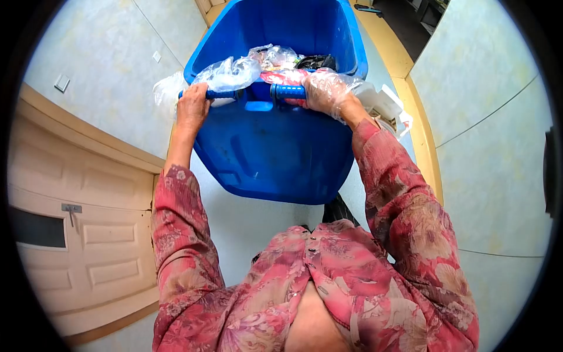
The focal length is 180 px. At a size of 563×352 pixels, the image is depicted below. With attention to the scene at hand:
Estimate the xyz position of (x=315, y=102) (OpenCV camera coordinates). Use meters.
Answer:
(0.062, -0.133, 0.322)

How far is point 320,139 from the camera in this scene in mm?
518

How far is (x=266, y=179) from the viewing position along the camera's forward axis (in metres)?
0.818

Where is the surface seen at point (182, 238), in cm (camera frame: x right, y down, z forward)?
(-14.6, 9.6, 22.1)

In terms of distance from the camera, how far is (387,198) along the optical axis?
25.1cm

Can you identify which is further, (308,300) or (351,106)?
(351,106)

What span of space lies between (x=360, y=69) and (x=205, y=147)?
1.886 feet

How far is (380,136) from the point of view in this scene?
0.244m

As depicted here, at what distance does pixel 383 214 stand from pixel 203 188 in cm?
130.6

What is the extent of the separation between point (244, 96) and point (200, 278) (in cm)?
38.3

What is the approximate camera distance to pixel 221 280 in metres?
0.247

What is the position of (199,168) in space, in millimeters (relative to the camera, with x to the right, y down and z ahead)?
(-626, -30, 1250)

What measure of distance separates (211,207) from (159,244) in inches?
47.56

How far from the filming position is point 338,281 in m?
0.185

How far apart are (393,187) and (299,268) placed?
182mm

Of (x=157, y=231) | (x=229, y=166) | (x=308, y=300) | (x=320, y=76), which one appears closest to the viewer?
(x=308, y=300)

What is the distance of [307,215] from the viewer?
1.275 m

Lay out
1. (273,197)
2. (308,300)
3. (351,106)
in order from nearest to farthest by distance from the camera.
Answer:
(308,300) < (351,106) < (273,197)

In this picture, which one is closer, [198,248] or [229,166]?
[198,248]

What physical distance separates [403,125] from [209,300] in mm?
636

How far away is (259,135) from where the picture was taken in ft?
1.806

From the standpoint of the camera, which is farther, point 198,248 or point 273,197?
point 273,197

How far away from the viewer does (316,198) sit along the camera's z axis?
2.847 feet
